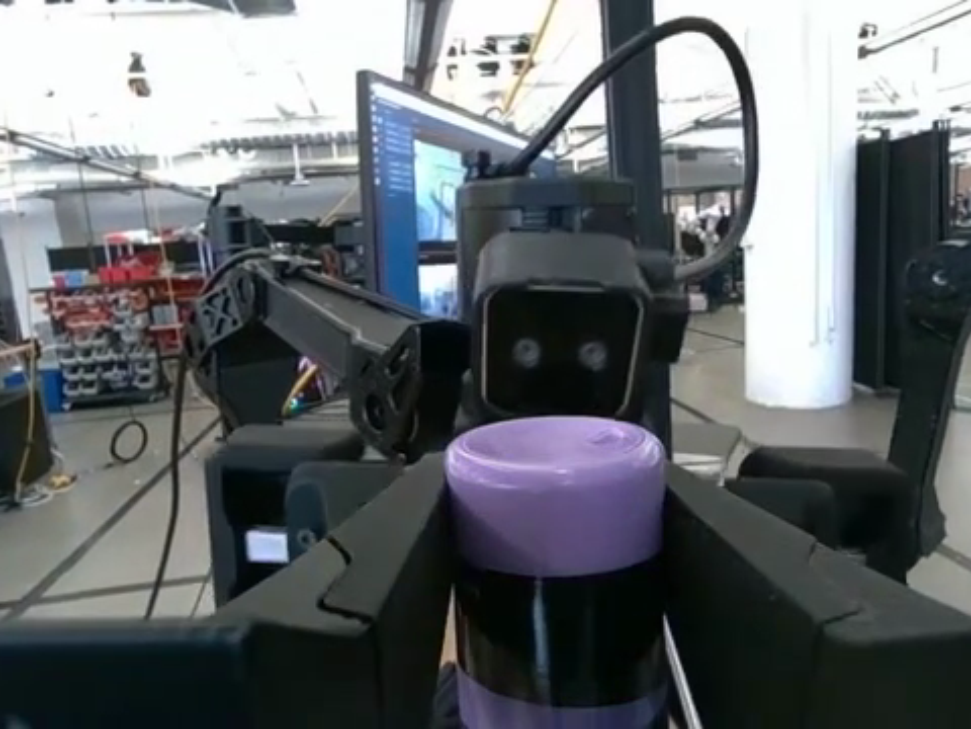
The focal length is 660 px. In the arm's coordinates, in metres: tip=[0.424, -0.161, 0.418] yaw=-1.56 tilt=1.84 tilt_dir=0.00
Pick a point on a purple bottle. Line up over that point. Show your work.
Purple bottle: pixel (559, 547)
Going straight down, the gripper lands at: (551, 484)
Offset right in the picture ≈ -0.001 m
Offset up in the picture ≈ -0.022 m
Picture right, in the arm's axes = (cos(yaw), sin(yaw)) = (cos(-1.56), sin(-1.56)) = (0.011, -1.000)
Picture up, in the arm's axes = (-sin(yaw), cos(yaw)) = (1.000, 0.011)
Move = offset right * picture right + offset up * picture up = -0.001 * (0.011, -1.000) + (-0.022) * (1.000, 0.011) = (-0.022, 0.001) m
Target = tip + move = (0.424, -0.161) + (-0.022, 0.001) = (0.402, -0.160) m
Length of the move = sqrt((-0.022)^2 + 0.001^2) = 0.022 m
Lined up before moving (within 0.02 m)? 0.022 >= 0.02, so no
